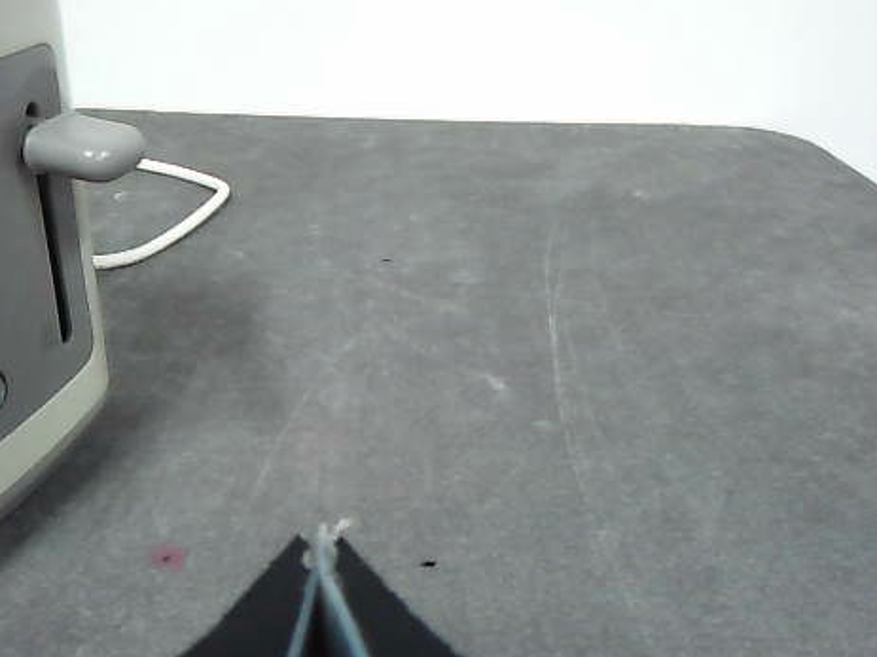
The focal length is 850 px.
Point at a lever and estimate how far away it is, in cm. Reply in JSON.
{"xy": [72, 144], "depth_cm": 24.2}
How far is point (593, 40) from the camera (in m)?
0.694
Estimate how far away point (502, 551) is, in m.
0.294
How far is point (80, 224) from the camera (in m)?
0.283
